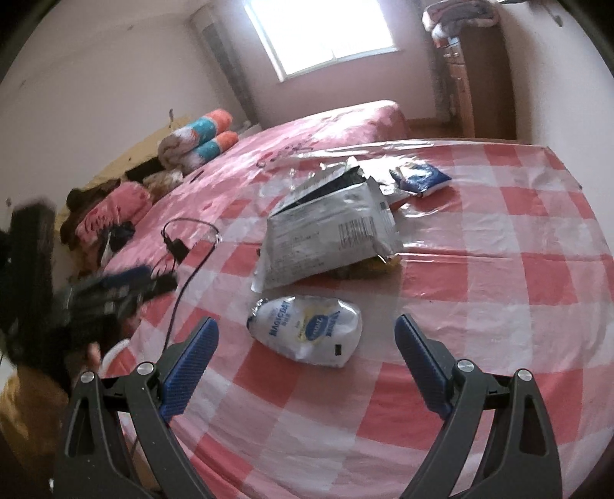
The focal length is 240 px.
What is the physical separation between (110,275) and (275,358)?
0.185m

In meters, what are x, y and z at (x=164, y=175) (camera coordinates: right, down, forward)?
(-1.170, -0.639, 1.584)

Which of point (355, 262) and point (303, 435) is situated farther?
point (355, 262)

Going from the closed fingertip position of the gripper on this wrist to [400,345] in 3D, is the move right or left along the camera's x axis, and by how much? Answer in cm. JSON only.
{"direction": "right", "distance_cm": 4.3}

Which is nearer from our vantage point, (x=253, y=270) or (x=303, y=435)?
(x=303, y=435)

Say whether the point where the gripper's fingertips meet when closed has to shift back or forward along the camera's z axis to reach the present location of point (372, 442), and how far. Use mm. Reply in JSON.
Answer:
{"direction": "back", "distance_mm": 21}

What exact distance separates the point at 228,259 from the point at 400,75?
250.5cm

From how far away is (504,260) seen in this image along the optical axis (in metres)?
0.155

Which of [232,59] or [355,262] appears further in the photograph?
[232,59]

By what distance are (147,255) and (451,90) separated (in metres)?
2.578

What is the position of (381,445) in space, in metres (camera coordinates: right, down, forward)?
(0.045, 0.118, 0.105)

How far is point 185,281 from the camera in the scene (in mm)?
312

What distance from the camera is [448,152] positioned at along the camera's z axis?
0.965 ft

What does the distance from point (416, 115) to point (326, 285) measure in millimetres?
2550

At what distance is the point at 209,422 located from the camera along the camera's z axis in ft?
0.492

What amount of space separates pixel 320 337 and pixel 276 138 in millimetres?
1401

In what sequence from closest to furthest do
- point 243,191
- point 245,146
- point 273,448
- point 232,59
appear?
point 273,448 < point 243,191 < point 245,146 < point 232,59

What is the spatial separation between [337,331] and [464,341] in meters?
0.092

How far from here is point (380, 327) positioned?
0.549ft

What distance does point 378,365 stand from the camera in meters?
0.147

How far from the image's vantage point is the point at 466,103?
3.467 ft

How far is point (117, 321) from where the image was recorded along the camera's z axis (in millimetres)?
102

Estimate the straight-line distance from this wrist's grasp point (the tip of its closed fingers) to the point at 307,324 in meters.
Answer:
0.047

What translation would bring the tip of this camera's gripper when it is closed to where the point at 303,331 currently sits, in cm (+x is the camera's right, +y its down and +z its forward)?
(-0.6, 2.1, 4.1)

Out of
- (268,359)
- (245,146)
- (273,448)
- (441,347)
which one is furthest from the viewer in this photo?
(245,146)

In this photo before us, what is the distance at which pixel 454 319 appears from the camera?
0.146 meters

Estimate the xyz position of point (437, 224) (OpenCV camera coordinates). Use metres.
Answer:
(0.131, -0.030, 0.215)
